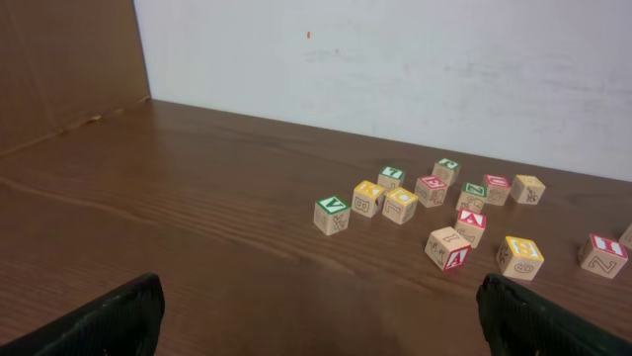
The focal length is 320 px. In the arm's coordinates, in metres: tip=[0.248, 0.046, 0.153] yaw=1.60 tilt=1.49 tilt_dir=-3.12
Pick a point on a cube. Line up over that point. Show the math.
Cube: pixel (470, 220)
Where the gripper would land: below the picture
Offset right in the picture ≈ 0.185 m
Offset up in the picture ≈ 0.221 m
Picture right, in the arm's axes = (cos(yaw), sin(yaw)) = (cos(1.60), sin(1.60)) = (-0.029, 1.000)
Picture up, in the arm's axes = (-sin(yaw), cos(yaw)) = (-1.000, -0.029)
Move = offset right × picture right + offset up × picture up = 0.185 × (-0.029, 1.000) + 0.221 × (-1.000, -0.029) = (-0.226, 0.179) m
New position = tip + move = (0.248, 0.046) + (-0.226, 0.179) = (0.022, 0.225) m
Length of the move = √((-0.226)² + 0.179²) = 0.288 m
Already lined up (within 0.02 m)? 0.288 ≥ 0.02, so no
